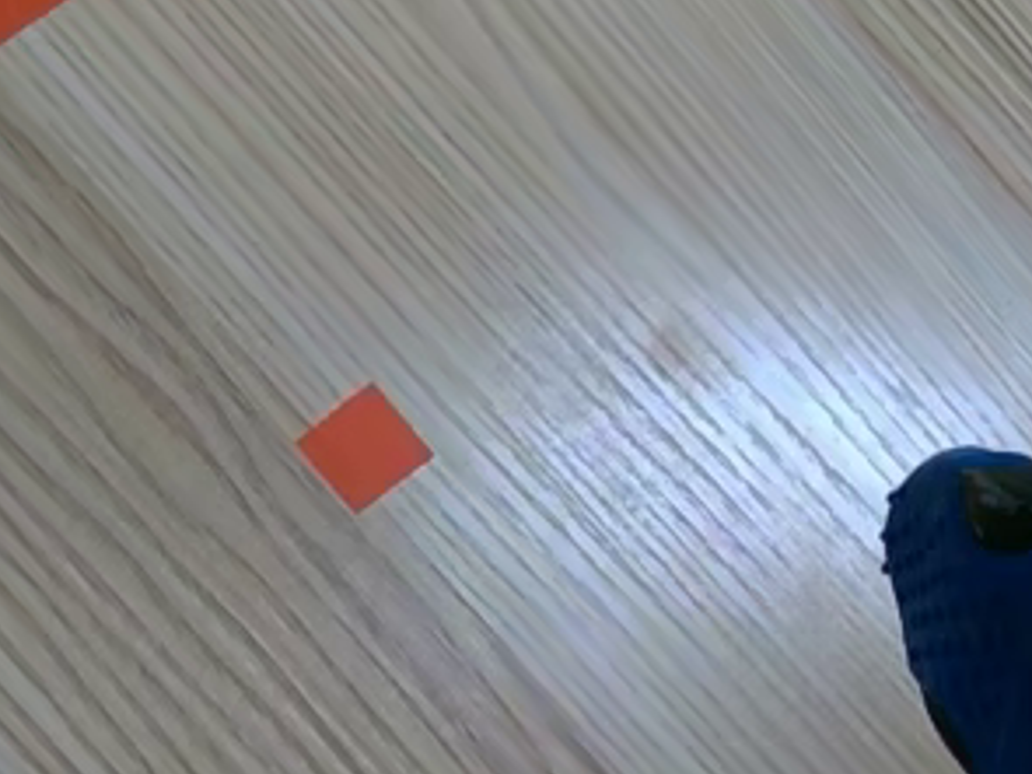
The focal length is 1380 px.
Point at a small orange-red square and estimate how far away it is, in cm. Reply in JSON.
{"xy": [362, 446], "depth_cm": 27.2}
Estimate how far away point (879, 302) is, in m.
0.308
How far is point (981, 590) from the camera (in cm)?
10.4
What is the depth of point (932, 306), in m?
0.312
